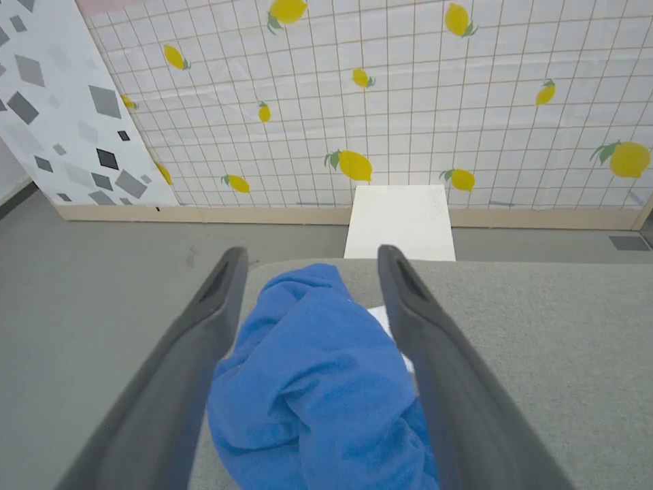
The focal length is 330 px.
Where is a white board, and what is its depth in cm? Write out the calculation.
Position in the image: (402, 221)
Edges: (350, 220), (449, 220)
Size in pixels = 449 − 350 = 99 px
Physical size ≈ 19.4 cm
Distance = focal length × physical size / size in pixels = 330 × 19.4 / 99 = 64.7 cm
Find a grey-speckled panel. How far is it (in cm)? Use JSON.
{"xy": [35, 89], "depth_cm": 77.8}
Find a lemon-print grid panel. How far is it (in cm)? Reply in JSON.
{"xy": [409, 102], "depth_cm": 63.0}
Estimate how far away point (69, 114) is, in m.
0.811
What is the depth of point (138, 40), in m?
0.658
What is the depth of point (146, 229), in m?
1.023
